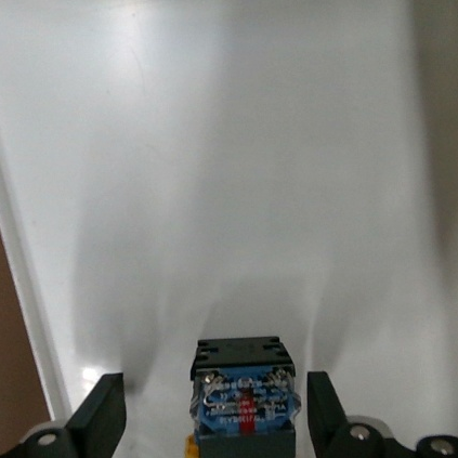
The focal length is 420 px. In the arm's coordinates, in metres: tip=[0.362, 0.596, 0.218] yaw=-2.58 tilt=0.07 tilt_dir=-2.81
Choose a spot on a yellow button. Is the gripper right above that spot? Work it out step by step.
Yellow button: at (192, 453)
Where the gripper would land: (215, 388)
Error right in the image: about -0.008 m
Error up in the image: about -0.008 m
Image right, in the arm's axes = (cos(yaw), sin(yaw)) = (cos(-2.58), sin(-2.58)) = (-0.846, -0.533)
Image up, in the arm's axes = (-sin(yaw), cos(yaw)) = (0.533, -0.846)
Move = error right * image right + error up * image up = -0.008 * (-0.846, -0.533) + (-0.008) * (0.533, -0.846) = (0.003, 0.011) m
Target = tip + move = (0.362, 0.596) + (0.003, 0.011) = (0.365, 0.607) m
Distance to move = sqrt(0.003^2 + 0.011^2) = 0.011 m
Lined up (within 0.02 m)? 0.011 < 0.02, so yes
